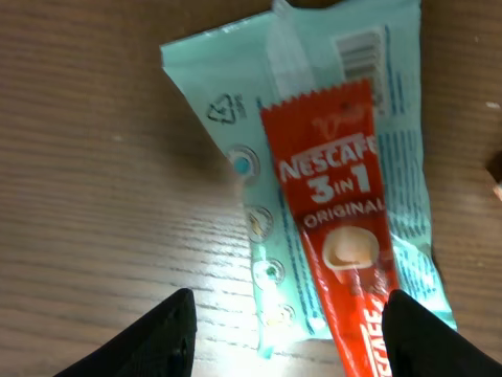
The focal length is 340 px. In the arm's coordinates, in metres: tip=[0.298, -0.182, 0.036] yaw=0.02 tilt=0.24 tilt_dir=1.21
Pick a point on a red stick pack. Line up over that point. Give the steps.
Red stick pack: at (320, 127)
Where the gripper would land: (278, 268)
Offset right in the image ≈ 0.013 m
Offset up in the image ≈ 0.050 m
Image right, in the arm's axes = (cos(yaw), sin(yaw)) = (cos(0.02), sin(0.02)) = (1.000, 0.020)
Image up, in the arm's axes = (-sin(yaw), cos(yaw)) = (-0.020, 1.000)
Move = offset right × image right + offset up × image up = 0.013 × (1.000, 0.020) + 0.050 × (-0.020, 1.000) = (0.012, 0.050) m
Goal = tip + move = (0.298, -0.182) + (0.012, 0.050) = (0.310, -0.132) m
Distance to move = √(0.012² + 0.050²) = 0.051 m
Lined up before moving (within 0.02 m)? 0.051 ≥ 0.02, so no
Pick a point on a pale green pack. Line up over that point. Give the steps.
Pale green pack: at (290, 51)
Where the gripper would land: (278, 268)
Offset right in the image ≈ 0.003 m
Offset up in the image ≈ 0.073 m
Image right, in the arm's axes = (cos(yaw), sin(yaw)) = (cos(0.02), sin(0.02)) = (1.000, 0.020)
Image up, in the arm's axes = (-sin(yaw), cos(yaw)) = (-0.020, 1.000)
Move = offset right × image right + offset up × image up = 0.003 × (1.000, 0.020) + 0.073 × (-0.020, 1.000) = (0.002, 0.073) m
Goal = tip + move = (0.298, -0.182) + (0.002, 0.073) = (0.300, -0.109) m
Distance to move = √(0.002² + 0.073²) = 0.073 m
Lined up before moving (within 0.02 m)? 0.073 ≥ 0.02, so no
